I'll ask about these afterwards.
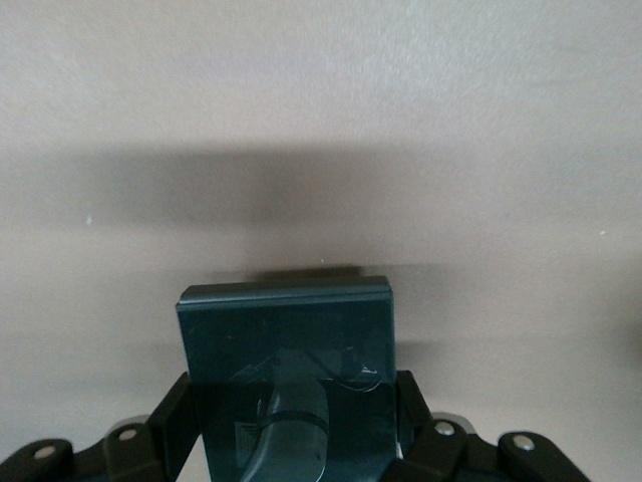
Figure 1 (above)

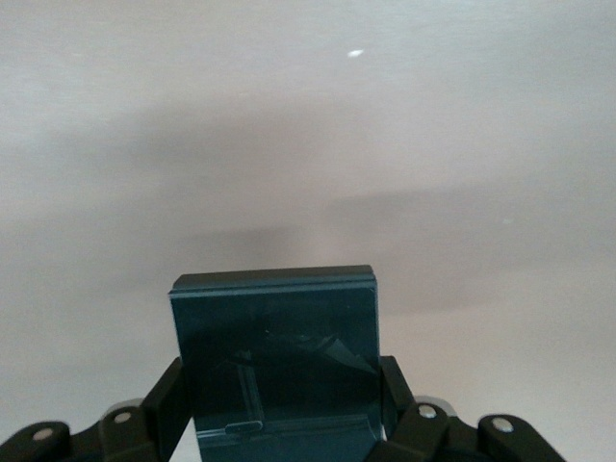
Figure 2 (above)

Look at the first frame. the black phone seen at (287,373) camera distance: 5 inches.
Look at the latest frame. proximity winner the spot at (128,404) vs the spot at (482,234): The spot at (128,404).
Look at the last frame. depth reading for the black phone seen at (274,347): 5 inches.
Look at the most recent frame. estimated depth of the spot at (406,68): 8 inches.
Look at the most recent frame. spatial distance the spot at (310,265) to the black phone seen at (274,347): 5 inches.
